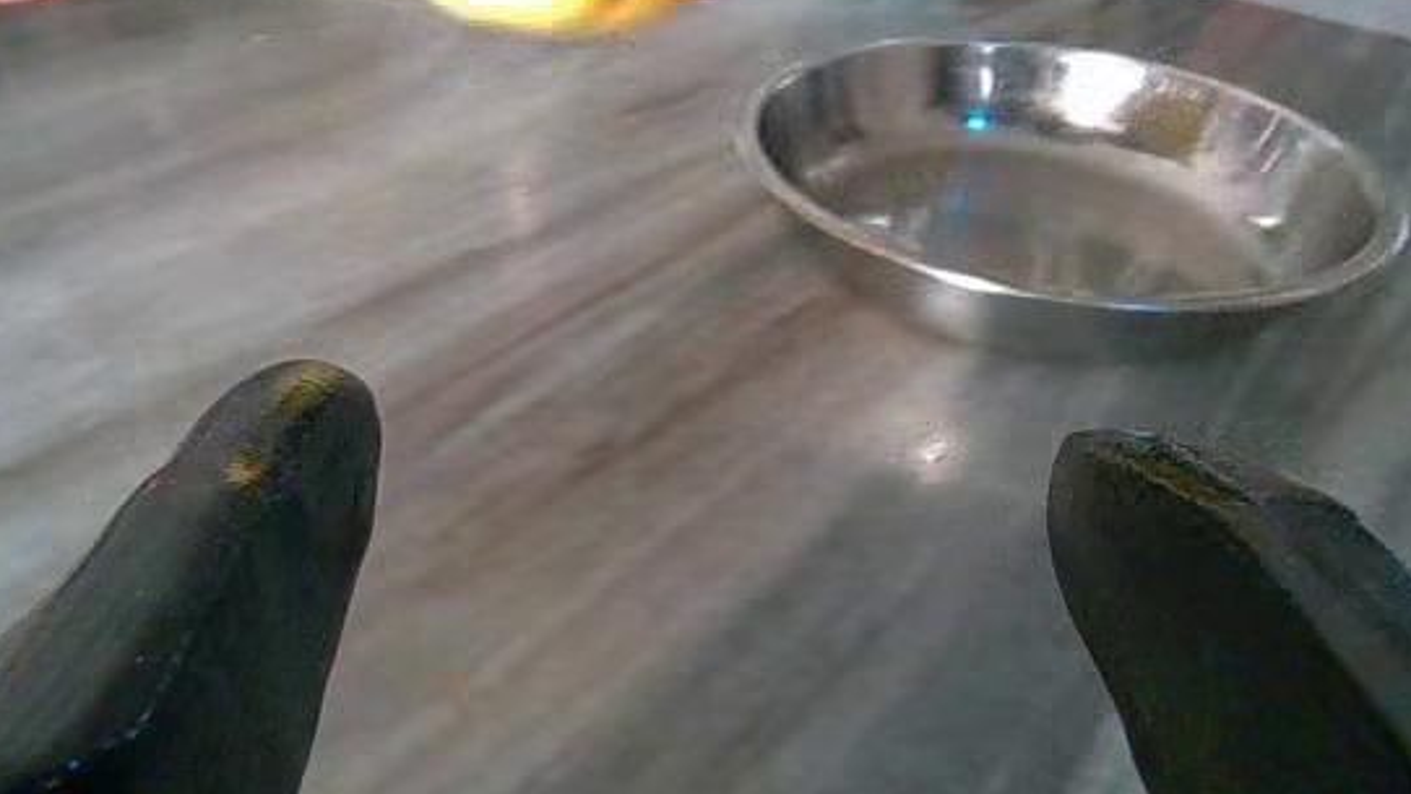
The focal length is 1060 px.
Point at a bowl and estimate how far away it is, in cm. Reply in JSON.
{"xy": [1060, 199], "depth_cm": 28.6}
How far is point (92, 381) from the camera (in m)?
0.22
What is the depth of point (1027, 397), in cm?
22.0
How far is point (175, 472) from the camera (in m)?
0.07
